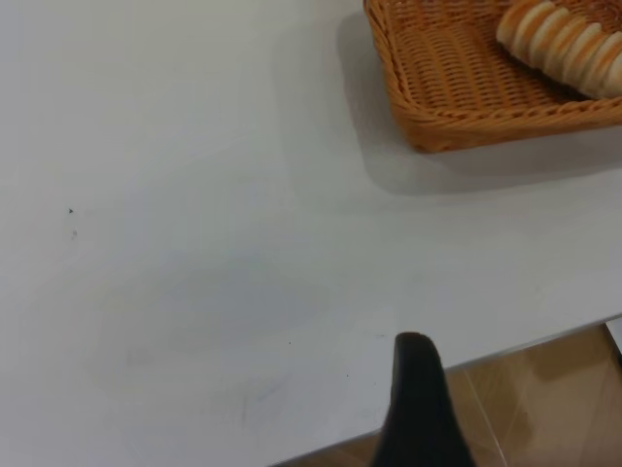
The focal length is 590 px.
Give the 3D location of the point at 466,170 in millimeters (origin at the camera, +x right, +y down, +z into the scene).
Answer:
(124, -58, 497)

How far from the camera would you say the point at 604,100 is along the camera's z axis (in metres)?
0.424

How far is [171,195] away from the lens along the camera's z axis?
48.1cm

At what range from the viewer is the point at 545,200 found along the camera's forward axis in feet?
1.595

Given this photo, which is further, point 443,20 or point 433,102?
point 443,20

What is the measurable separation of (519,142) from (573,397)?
24.8cm

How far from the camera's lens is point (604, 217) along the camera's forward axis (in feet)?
1.580

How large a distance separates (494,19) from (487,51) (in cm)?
4.1

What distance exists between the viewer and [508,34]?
50.3 cm

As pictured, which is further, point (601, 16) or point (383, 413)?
point (601, 16)

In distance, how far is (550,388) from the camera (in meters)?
0.555

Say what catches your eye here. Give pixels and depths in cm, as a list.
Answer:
- bread (564, 44): 47.4 cm
- basket (457, 88): 51.3 cm

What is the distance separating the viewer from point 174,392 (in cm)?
41.3

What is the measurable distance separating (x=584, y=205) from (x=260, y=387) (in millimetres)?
295

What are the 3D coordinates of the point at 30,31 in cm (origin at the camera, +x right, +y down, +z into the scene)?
(-26.3, -19.2, 55.0)

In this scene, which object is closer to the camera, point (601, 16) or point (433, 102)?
point (433, 102)

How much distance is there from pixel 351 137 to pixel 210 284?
0.572 ft

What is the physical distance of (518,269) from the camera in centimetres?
45.9
